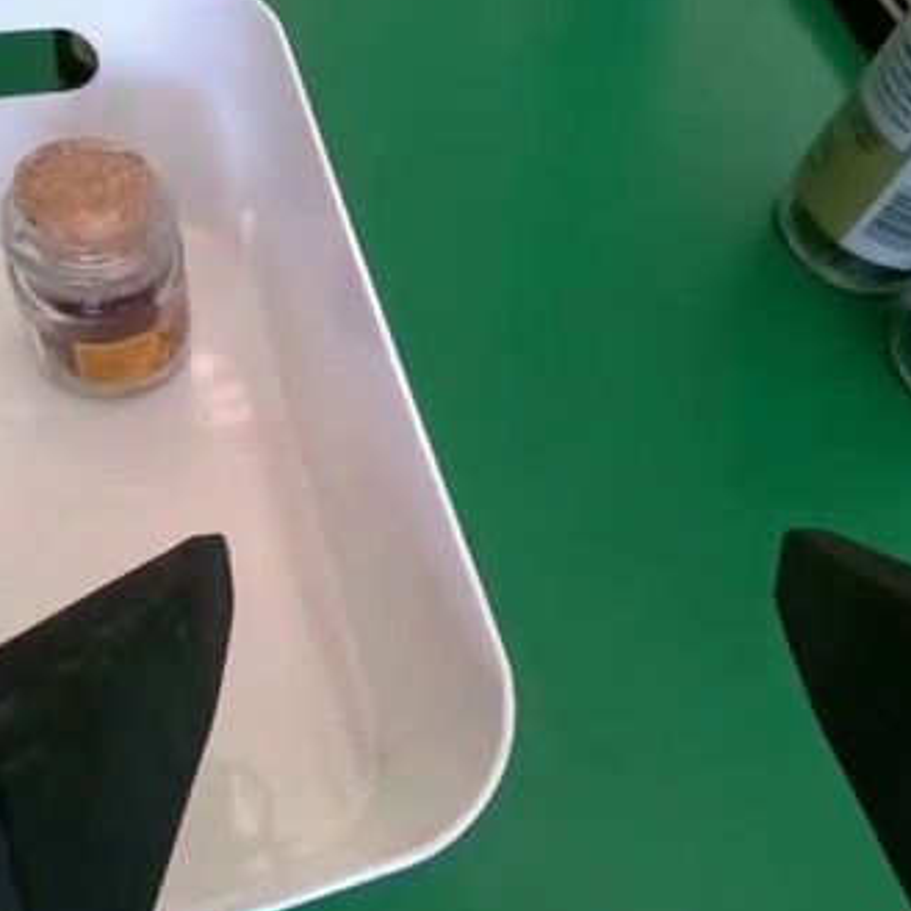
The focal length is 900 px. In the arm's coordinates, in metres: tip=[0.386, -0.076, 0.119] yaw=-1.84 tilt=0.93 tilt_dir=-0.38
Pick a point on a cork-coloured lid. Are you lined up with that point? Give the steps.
Cork-coloured lid: pixel (87, 192)
Where the gripper would land if lowered straight down: (385, 761)
Gap right in the image ≈ -0.076 m
Gap up in the image ≈ 0.106 m
Image right, in the arm's axes = (cos(yaw), sin(yaw)) = (cos(-1.84), sin(-1.84)) = (-0.266, -0.964)
Image up, in the arm's axes = (-sin(yaw), cos(yaw)) = (0.964, -0.266)
Move = gap right * image right + gap up * image up = -0.076 * (-0.266, -0.964) + 0.106 * (0.964, -0.266) = (0.122, 0.045) m
New position = tip + move = (0.386, -0.076) + (0.122, 0.045) = (0.508, -0.031) m
Distance to move = sqrt(0.122^2 + 0.045^2) = 0.130 m
Lined up (within 0.02 m)? 0.130 >= 0.02, so no
